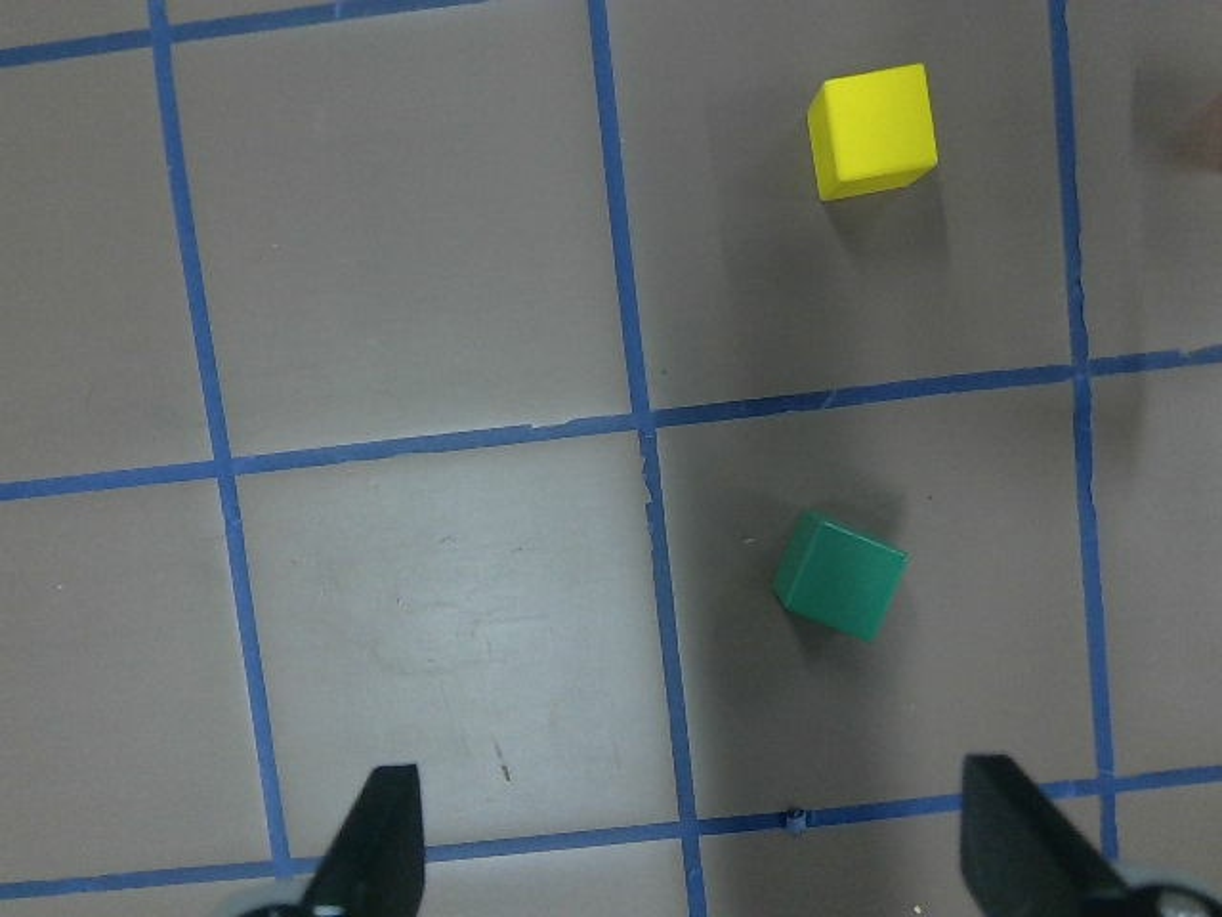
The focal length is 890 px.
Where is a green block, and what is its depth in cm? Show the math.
Position in the image: (837, 577)
Edge pixels: (819, 622), (857, 534)
Size in pixels = √((857 − 819)² + (622 − 534)²) = 96 px
True size ≈ 4.9 cm
Depth = focal length × true size ÷ size in pixels = 890 × 4.9 ÷ 96 = 45.4 cm
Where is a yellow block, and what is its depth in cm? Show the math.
Position in the image: (871, 119)
Edge pixels: (812, 143), (932, 121)
Size in pixels = √((932 − 812)² + (143 − 121)²) = 122 px
True size ≈ 6.0 cm
Depth = focal length × true size ÷ size in pixels = 890 × 6.0 ÷ 122 = 43.8 cm
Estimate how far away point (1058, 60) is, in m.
0.48
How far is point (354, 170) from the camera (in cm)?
49.3
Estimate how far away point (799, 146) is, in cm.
48.6
